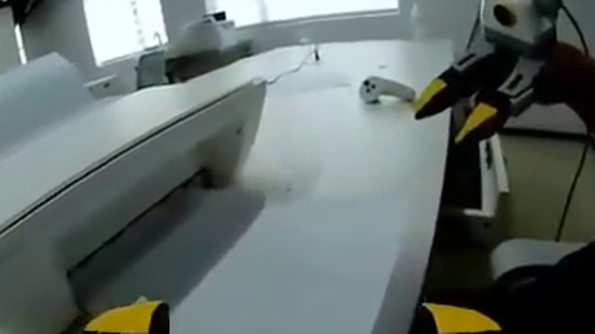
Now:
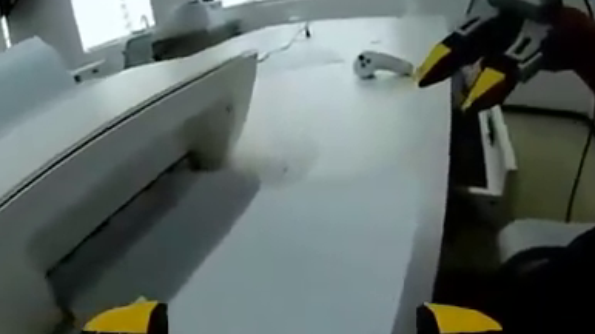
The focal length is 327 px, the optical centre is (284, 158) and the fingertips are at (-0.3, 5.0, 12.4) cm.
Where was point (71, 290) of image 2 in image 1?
[87, 291]
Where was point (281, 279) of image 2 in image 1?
[283, 285]
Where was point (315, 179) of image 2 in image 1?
[320, 198]
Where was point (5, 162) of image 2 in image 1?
[31, 170]
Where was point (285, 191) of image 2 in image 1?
[291, 209]
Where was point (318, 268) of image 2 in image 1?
[317, 276]
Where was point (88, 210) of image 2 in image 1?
[106, 219]
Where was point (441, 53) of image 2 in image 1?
[437, 87]
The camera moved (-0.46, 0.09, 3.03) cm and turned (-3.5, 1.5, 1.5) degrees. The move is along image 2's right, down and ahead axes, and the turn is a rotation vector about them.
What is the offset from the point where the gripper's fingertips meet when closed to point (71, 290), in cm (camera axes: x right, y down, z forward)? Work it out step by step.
In image 1: (87, 291)
Lens distortion: too large to triangulate
Depth by eye ≈ 23.7 cm
Right of the camera ≈ -19.8 cm
Down from the camera ≈ 12.2 cm
Offset = (right, down, depth) - fingertips = (-19.8, 12.2, 23.7) - (-0.3, 5.0, 12.4) = (-19.5, 7.2, 11.3) cm
Would closing now pinch that exact spot? no
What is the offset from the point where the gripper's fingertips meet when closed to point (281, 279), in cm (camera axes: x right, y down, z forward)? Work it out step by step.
In image 1: (283, 285)
Lens distortion: too large to triangulate
Depth by eye ≈ 20.4 cm
Right of the camera ≈ -0.2 cm
Down from the camera ≈ 7.9 cm
Offset = (right, down, depth) - fingertips = (-0.2, 7.9, 20.4) - (-0.3, 5.0, 12.4) = (0.1, 2.9, 8.0) cm
Would closing now pinch that exact spot? no
